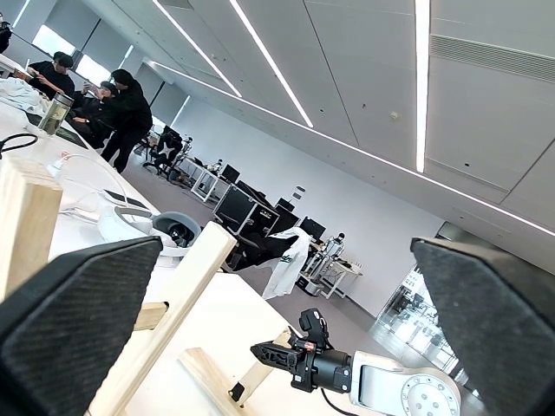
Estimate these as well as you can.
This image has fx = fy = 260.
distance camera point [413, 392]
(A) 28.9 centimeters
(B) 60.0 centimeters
A

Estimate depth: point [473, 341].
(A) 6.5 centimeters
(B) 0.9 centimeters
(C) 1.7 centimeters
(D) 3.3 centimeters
A

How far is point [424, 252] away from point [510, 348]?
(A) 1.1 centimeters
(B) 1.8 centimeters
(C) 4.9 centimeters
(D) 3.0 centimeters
D

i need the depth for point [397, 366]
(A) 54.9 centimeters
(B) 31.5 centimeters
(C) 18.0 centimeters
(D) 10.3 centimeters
B

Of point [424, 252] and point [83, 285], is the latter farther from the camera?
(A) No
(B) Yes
A

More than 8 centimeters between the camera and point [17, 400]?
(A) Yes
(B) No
B

